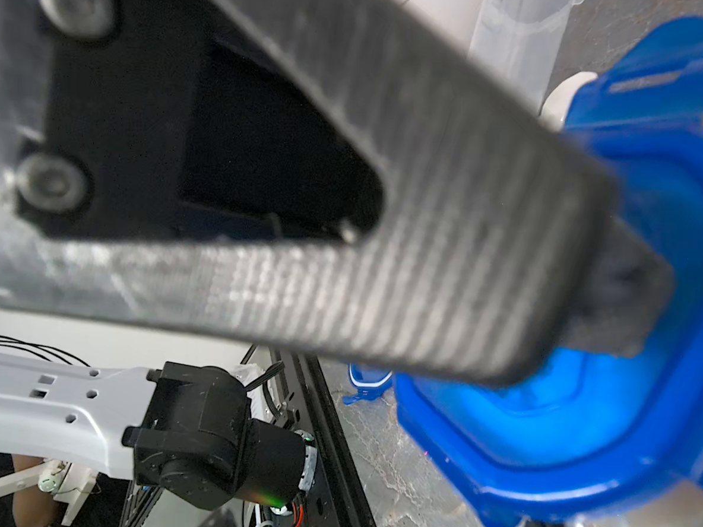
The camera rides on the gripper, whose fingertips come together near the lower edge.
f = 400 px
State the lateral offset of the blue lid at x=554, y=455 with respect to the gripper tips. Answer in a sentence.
The arm's lateral step to align the jaws with the blue lid at x=554, y=455 is 30 millimetres right.
